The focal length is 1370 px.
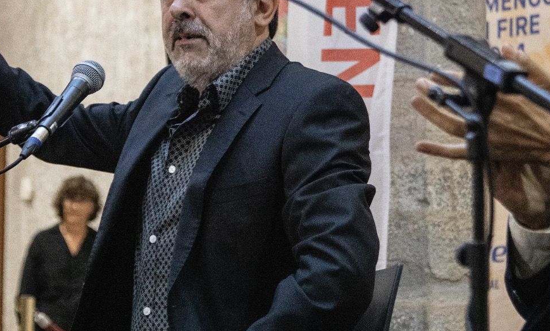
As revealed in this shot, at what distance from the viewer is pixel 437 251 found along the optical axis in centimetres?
376

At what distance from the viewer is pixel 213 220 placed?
265cm

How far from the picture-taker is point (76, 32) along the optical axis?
28.6ft

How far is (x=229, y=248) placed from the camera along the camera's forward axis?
2.64 meters

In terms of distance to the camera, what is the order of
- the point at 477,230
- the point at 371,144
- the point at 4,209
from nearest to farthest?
1. the point at 477,230
2. the point at 371,144
3. the point at 4,209

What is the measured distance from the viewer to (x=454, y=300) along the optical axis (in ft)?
12.3

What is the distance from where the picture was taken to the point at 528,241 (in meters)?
2.17

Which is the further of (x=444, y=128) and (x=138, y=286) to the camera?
(x=138, y=286)

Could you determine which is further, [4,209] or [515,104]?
[4,209]

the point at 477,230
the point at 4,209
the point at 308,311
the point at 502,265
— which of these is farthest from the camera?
the point at 4,209

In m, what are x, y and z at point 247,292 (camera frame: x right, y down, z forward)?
(-0.05, 0.24, 2.64)

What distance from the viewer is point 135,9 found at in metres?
8.34

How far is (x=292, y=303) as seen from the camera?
96.6 inches

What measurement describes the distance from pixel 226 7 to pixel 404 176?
112 centimetres

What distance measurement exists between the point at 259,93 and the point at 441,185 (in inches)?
44.5

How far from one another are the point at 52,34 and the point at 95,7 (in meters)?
0.45

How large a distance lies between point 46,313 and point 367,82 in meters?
3.63

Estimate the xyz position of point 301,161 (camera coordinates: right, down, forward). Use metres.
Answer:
(0.05, -0.01, 2.62)

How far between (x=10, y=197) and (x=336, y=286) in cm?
694

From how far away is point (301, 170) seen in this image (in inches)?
103

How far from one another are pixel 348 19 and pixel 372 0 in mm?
1800

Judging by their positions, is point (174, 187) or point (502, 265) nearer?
point (174, 187)

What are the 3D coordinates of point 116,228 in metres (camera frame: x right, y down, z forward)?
(-0.32, 0.13, 2.76)
